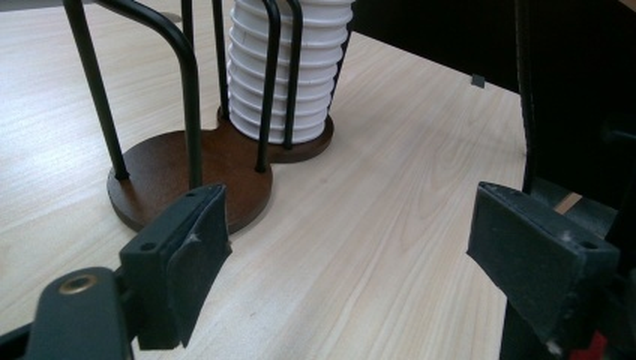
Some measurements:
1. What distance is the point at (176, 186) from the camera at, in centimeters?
approx. 21.5 centimeters
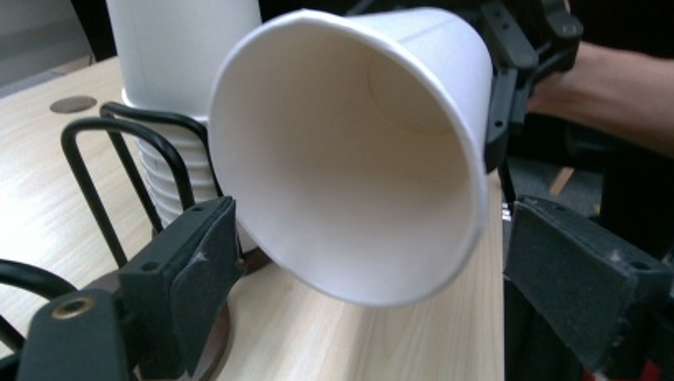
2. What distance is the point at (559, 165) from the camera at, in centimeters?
approx. 138.8 centimeters
